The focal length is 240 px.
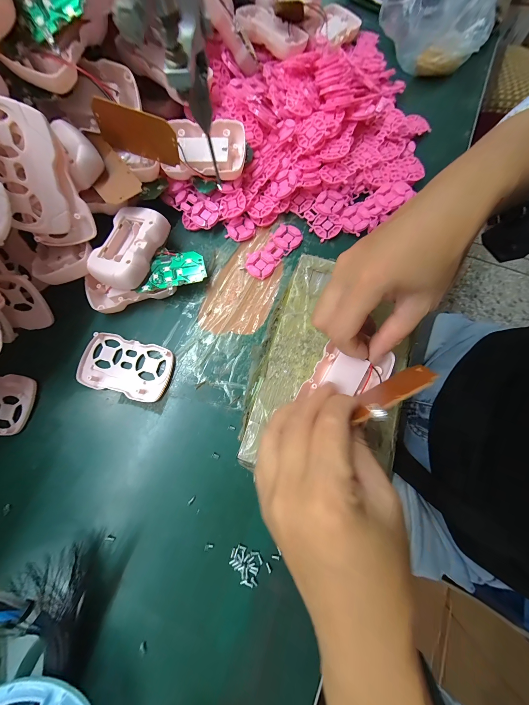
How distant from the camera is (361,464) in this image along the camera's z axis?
0.445 ft

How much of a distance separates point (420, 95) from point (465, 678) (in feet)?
3.238

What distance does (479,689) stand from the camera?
42.0 cm

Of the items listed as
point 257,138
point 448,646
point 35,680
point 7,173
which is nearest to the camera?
point 35,680

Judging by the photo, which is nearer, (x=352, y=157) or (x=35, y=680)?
(x=35, y=680)

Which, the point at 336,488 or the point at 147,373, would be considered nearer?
the point at 336,488

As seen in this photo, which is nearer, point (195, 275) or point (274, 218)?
point (195, 275)

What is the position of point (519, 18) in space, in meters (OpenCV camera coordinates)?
(0.934, -1.223, 0.871)

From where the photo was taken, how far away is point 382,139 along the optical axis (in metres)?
0.283

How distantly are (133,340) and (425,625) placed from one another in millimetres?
938

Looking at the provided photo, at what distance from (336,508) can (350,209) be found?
0.293 m

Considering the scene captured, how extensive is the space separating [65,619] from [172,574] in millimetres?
74

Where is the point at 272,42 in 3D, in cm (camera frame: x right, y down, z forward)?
(0.9, -37.9, 29.1)

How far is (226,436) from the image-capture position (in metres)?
0.220

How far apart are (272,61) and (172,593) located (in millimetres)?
574

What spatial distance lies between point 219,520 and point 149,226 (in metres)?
0.278

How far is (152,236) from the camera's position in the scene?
0.768 feet

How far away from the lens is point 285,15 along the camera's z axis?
0.951ft

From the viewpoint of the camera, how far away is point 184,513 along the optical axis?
0.668 feet

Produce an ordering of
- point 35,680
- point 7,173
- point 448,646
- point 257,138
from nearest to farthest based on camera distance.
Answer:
point 35,680
point 7,173
point 257,138
point 448,646

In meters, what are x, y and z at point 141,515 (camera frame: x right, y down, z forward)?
(-0.107, 0.141, 0.207)

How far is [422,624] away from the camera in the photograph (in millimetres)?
595

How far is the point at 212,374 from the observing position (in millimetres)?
234
